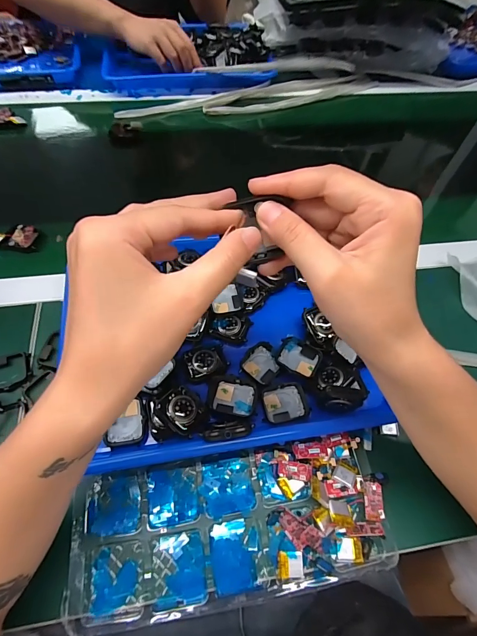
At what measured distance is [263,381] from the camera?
34.2 centimetres

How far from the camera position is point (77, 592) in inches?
10.20

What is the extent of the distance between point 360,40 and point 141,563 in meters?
0.902

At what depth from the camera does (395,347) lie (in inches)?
7.32

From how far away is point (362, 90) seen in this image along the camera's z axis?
682 millimetres

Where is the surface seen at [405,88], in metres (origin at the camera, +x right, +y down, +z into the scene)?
(0.343, -0.473, 0.705)

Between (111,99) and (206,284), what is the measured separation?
0.646 meters

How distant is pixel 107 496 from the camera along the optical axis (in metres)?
0.303

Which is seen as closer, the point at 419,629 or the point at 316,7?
the point at 419,629

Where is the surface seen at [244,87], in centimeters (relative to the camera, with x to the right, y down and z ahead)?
(1.2, -45.0, 66.7)

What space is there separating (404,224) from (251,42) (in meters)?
0.697

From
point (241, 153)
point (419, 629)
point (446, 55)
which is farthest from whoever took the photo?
point (241, 153)

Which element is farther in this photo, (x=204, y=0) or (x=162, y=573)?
(x=204, y=0)

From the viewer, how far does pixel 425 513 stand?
1.032ft

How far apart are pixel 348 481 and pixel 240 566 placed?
0.376 ft

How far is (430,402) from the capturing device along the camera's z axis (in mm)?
208

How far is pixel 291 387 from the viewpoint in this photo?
13.40 inches

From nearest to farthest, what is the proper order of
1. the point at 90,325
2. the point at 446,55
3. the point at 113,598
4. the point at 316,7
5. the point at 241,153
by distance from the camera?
the point at 90,325, the point at 113,598, the point at 316,7, the point at 446,55, the point at 241,153

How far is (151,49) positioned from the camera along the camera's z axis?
61.4cm

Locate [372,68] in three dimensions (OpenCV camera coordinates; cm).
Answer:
(27.2, -50.9, 69.8)

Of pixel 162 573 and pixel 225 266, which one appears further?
pixel 162 573

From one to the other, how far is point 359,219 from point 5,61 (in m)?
0.879

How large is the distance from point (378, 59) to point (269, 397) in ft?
2.418
